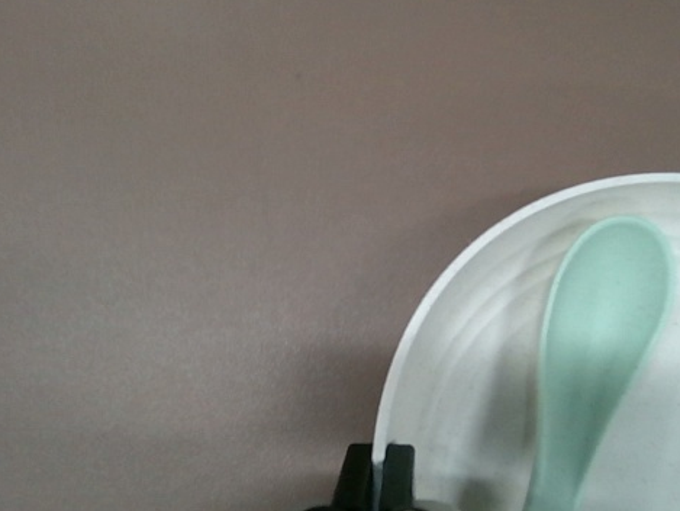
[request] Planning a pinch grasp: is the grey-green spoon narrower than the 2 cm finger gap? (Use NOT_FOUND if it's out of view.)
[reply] No
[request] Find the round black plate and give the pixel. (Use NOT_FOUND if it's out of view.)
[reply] NOT_FOUND
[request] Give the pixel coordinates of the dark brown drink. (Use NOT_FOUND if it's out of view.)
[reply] NOT_FOUND
